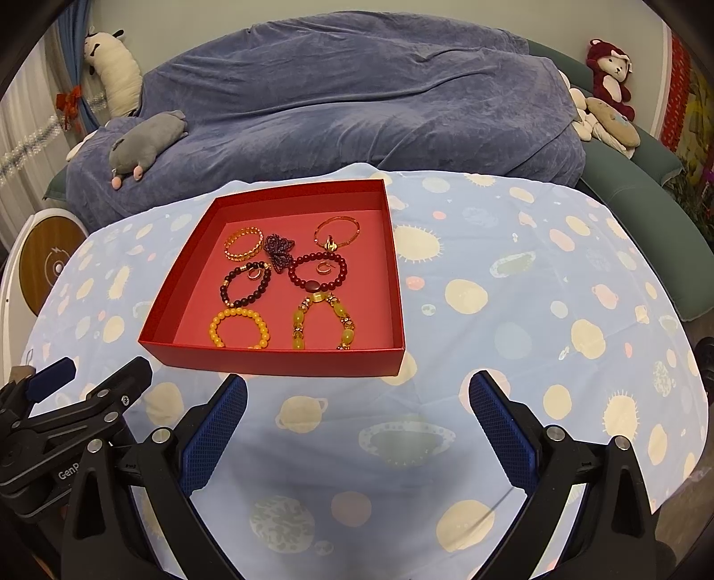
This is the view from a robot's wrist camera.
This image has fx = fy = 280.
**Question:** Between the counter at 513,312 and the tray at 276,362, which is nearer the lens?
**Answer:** The tray.

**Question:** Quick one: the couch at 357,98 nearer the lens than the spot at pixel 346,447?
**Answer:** No.

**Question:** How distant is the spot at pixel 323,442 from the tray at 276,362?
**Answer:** 2.9 in.

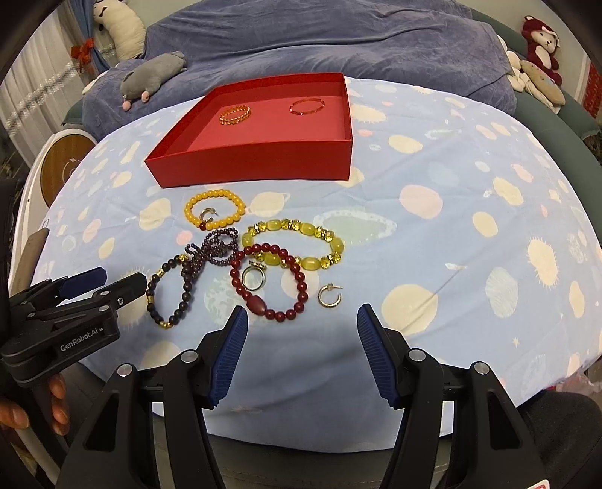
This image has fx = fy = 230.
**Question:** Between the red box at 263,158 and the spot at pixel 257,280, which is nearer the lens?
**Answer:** The spot at pixel 257,280.

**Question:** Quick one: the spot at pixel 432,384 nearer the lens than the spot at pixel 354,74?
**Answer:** Yes.

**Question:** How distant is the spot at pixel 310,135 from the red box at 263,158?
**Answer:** 4.0 in.

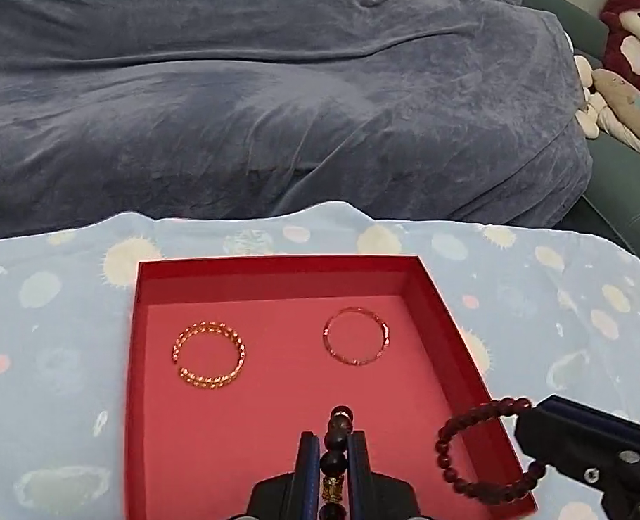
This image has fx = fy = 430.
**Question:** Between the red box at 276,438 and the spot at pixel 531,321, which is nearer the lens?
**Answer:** The red box at 276,438.

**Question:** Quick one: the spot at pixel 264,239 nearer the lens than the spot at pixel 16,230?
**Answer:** Yes.

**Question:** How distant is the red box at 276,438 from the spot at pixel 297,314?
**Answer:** 4.7 in.

